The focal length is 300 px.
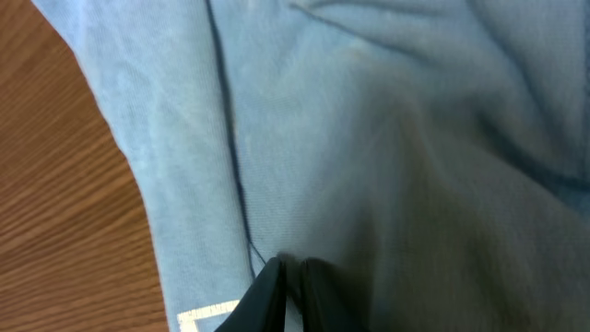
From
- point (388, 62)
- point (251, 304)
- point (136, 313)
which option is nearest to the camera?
point (251, 304)

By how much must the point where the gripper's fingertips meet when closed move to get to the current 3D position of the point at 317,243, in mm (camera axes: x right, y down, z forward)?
(8, -9, 3)

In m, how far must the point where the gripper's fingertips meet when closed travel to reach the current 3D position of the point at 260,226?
0.02

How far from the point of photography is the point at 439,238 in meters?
0.08

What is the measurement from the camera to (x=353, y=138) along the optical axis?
0.302 ft

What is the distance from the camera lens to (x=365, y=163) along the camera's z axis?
9.1cm

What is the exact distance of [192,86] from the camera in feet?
0.36

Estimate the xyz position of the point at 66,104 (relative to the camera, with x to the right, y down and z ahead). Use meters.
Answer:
(-0.108, -0.029, 0.142)

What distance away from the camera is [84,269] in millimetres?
146

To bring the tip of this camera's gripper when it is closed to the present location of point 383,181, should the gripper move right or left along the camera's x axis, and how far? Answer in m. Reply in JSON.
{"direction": "right", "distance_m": 0.027}

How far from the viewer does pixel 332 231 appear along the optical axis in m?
0.10

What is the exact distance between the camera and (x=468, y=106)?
8.0 cm

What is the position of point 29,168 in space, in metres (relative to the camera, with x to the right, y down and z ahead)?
(-0.139, 0.002, 0.157)

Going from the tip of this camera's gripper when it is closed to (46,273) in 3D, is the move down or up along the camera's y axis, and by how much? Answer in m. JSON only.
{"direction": "down", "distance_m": 0.023}

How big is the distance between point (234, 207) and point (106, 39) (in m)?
0.09

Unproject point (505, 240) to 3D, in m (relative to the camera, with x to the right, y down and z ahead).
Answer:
(0.055, 0.019, 0.076)

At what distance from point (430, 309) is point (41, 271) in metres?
0.19

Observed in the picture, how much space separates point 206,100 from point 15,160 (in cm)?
13.4

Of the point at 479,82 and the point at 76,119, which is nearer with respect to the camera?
the point at 479,82

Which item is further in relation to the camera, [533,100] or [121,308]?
[121,308]

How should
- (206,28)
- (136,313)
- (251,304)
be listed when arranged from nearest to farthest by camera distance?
(251,304) < (206,28) < (136,313)

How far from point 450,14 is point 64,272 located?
0.20 meters

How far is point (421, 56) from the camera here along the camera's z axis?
3.27 inches

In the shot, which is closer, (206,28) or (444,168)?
(444,168)

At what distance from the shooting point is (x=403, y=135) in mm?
86

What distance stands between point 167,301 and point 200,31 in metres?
0.11

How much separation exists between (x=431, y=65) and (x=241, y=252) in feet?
0.28
